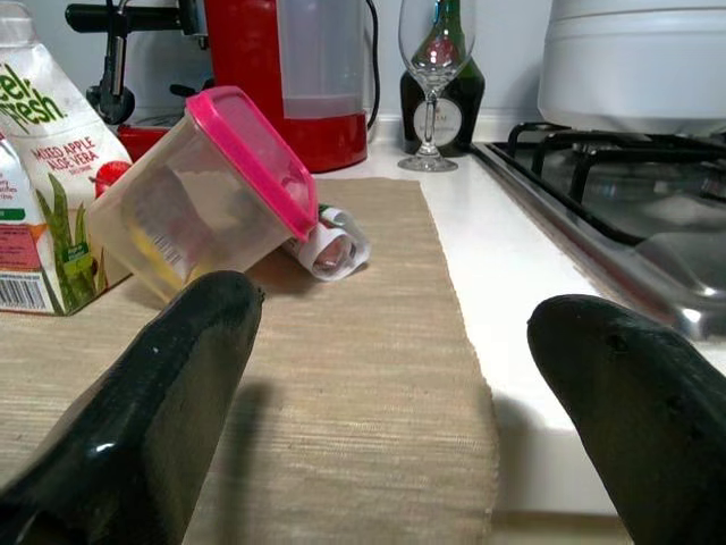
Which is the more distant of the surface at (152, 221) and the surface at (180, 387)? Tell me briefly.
I'd go with the surface at (152, 221).
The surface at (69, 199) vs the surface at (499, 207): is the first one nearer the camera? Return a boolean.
true
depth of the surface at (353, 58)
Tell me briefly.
Approximately 45.4 cm.
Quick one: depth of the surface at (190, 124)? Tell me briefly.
The depth is 15.5 cm.
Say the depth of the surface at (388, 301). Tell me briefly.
Roughly 19.0 cm.
